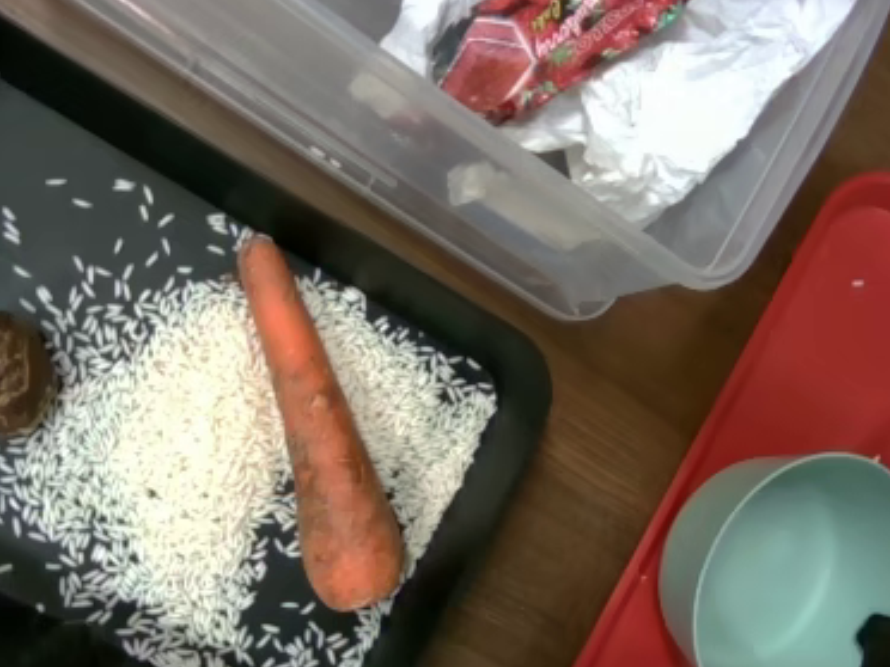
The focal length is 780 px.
In image coordinates, the bowl seen at x=797, y=555 lies on the following side of the gripper: right.
Horizontal move in the image needed to bring the bowl seen at x=797, y=555 to the carrot: left.
